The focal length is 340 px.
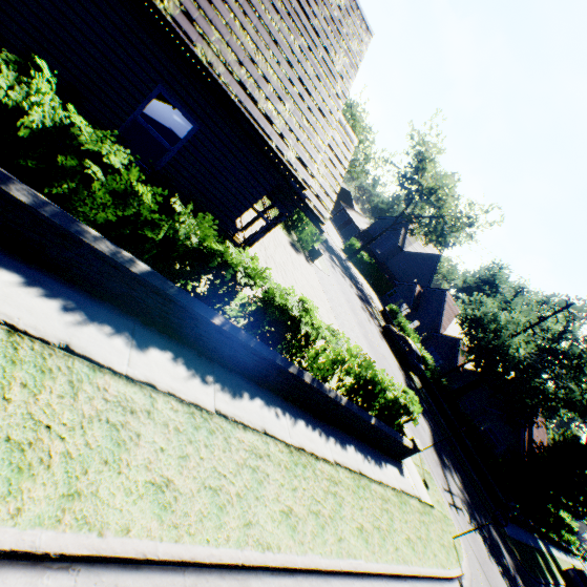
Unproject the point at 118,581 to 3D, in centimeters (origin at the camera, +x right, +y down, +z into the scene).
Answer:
(-179, 292, 344)

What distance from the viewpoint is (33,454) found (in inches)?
132

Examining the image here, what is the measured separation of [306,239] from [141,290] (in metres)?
18.8

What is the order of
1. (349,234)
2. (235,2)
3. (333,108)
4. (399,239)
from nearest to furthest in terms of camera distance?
(235,2)
(333,108)
(399,239)
(349,234)

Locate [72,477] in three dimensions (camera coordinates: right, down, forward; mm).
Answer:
(-2327, 1932, 3535)

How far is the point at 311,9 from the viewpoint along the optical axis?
8.44 meters

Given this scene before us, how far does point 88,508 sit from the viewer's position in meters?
3.49

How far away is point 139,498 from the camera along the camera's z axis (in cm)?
397

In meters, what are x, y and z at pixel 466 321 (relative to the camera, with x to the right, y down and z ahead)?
(15.61, 2.51, 30.74)

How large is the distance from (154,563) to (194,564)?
0.56 metres

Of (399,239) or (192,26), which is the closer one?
(192,26)

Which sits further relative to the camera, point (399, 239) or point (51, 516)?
point (399, 239)

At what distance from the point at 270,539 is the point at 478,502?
65.8ft

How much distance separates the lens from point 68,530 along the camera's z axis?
10.6ft

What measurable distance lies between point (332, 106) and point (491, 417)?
34763mm

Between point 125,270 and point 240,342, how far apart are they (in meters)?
2.65

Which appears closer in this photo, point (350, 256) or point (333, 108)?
point (333, 108)

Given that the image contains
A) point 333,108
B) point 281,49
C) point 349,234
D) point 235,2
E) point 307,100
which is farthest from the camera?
point 349,234

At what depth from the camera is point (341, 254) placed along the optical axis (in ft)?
138

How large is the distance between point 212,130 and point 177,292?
3629mm

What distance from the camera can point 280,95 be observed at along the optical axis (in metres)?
7.49

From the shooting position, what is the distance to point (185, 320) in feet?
20.3

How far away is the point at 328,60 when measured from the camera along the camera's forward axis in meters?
8.90
